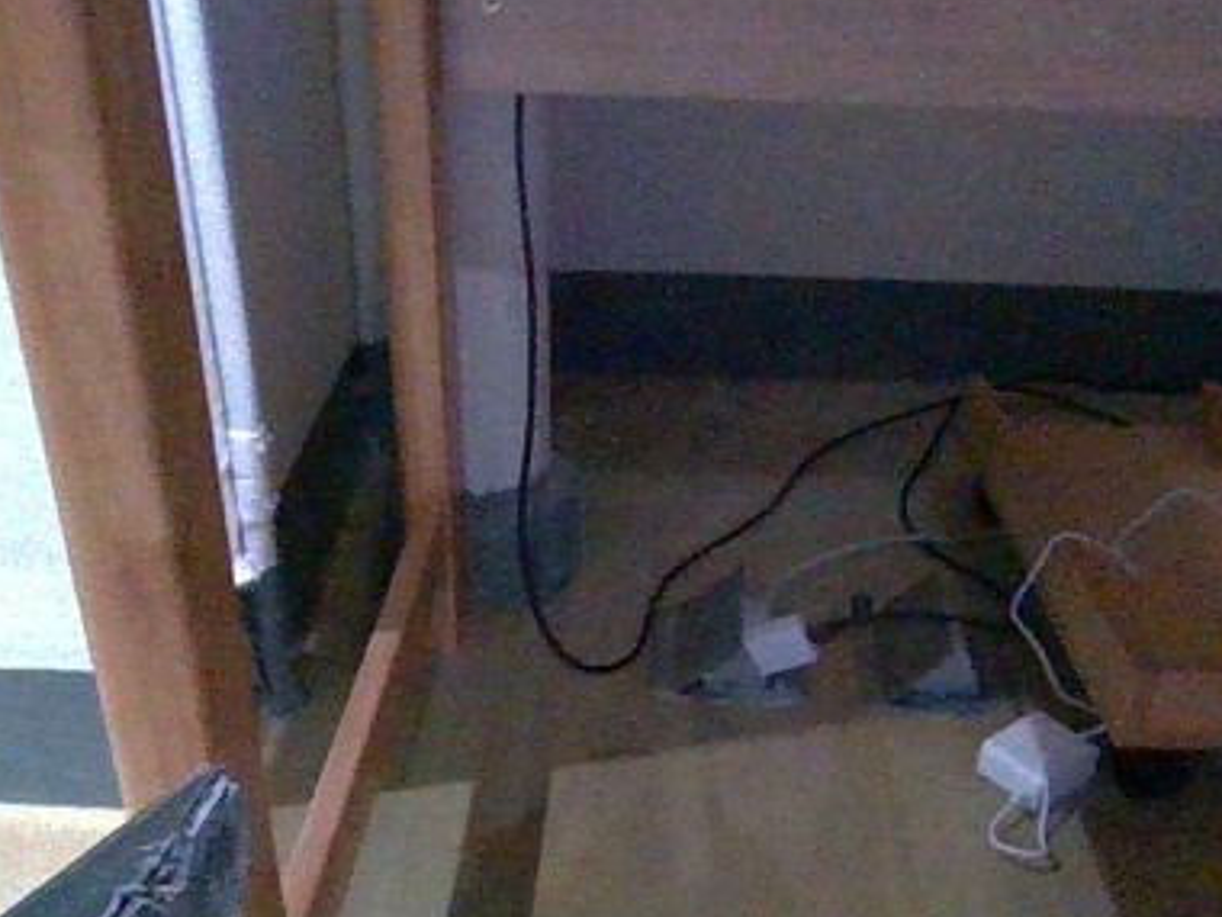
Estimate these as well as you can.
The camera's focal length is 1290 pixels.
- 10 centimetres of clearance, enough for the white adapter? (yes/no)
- Yes.
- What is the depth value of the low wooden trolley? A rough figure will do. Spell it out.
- Ninety-two centimetres.
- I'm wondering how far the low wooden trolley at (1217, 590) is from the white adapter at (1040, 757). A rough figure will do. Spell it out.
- Eighteen centimetres.
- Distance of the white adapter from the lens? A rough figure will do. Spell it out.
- Eighty-eight centimetres.
